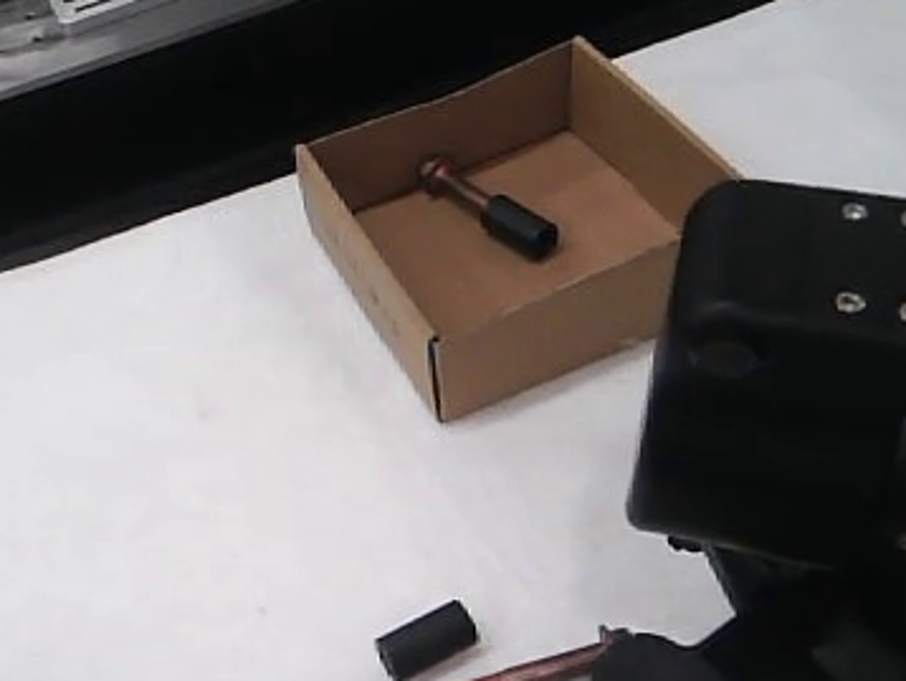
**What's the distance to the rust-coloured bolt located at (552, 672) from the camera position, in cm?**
Maybe 41.8 cm.

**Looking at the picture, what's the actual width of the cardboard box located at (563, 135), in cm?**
I'd put it at 15.9 cm.

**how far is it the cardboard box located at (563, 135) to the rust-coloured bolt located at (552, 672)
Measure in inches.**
Roughly 12.1 in.

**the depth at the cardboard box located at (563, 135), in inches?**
Roughly 24.3 in from the viewpoint.

